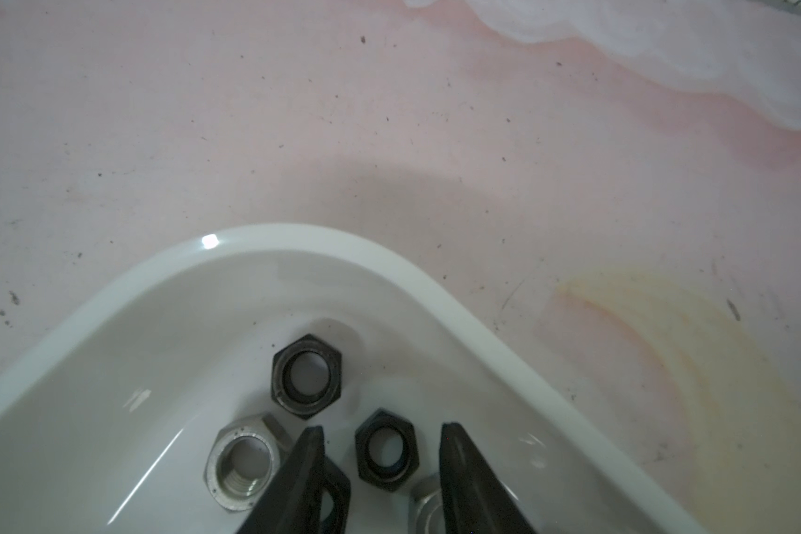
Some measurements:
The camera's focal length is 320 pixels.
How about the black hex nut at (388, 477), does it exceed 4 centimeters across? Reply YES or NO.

NO.

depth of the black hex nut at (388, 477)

10.6 centimeters.

